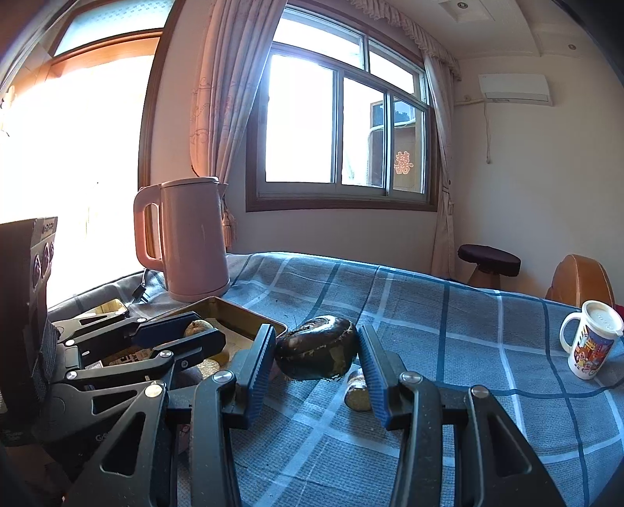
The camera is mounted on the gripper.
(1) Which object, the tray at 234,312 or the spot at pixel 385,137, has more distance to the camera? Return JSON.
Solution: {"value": "spot at pixel 385,137"}
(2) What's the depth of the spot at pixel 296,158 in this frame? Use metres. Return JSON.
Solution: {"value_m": 1.32}
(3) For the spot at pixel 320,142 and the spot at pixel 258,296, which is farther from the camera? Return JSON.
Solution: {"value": "spot at pixel 320,142"}
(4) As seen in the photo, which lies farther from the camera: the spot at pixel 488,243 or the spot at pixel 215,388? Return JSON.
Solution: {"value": "spot at pixel 488,243"}
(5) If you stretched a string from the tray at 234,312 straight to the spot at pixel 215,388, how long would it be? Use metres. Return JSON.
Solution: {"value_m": 0.25}
